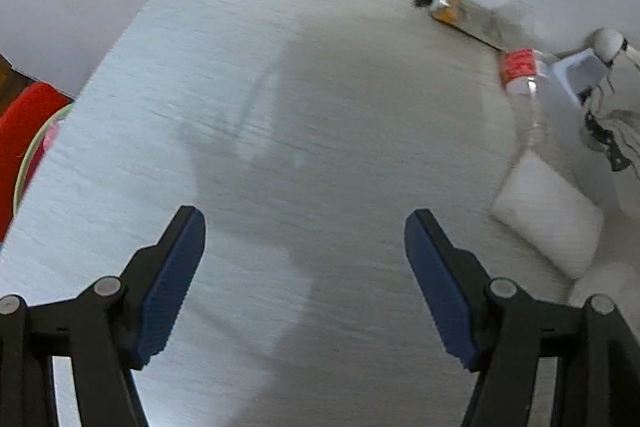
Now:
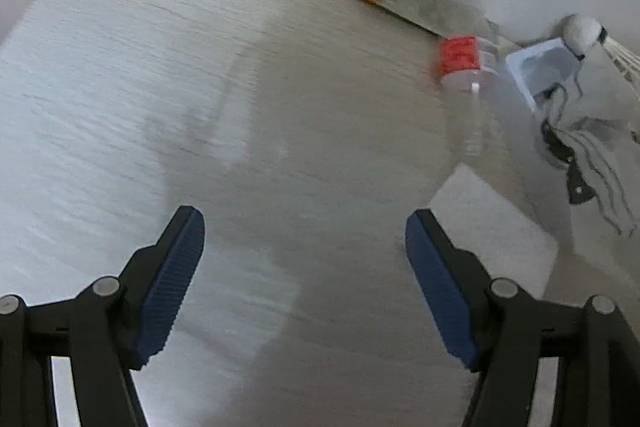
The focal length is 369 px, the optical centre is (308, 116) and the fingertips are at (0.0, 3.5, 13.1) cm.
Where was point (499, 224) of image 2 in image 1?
[554, 199]
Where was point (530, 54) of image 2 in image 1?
[571, 62]
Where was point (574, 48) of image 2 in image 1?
[603, 56]
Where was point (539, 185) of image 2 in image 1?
[584, 167]
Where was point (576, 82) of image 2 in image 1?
[609, 82]
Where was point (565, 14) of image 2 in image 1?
[595, 28]
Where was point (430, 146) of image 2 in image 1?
[501, 138]
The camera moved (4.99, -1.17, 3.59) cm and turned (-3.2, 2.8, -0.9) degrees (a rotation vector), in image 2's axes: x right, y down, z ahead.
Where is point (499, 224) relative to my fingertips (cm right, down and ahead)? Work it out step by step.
In image 1: (554, 199)
Lens distortion: too large to triangulate
Depth by eye: about 16.5 cm
Right of the camera: about 9.8 cm
Down from the camera: about 5.6 cm
Offset = (right, down, depth) - fingertips = (9.8, 5.6, 16.5) - (0.0, 3.5, 13.1) = (9.8, 2.1, 3.4) cm
If I closed now, would that point be between the fingertips? no
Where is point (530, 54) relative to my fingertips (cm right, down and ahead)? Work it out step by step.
In image 1: (571, 62)
Lens distortion: too large to triangulate
Depth by eye: about 18.7 cm
Right of the camera: about 13.1 cm
Down from the camera: about -3.6 cm
Offset = (right, down, depth) - fingertips = (13.1, -3.6, 18.7) - (0.0, 3.5, 13.1) = (13.1, -7.1, 5.6) cm
If I closed now, would that point be between the fingertips? no
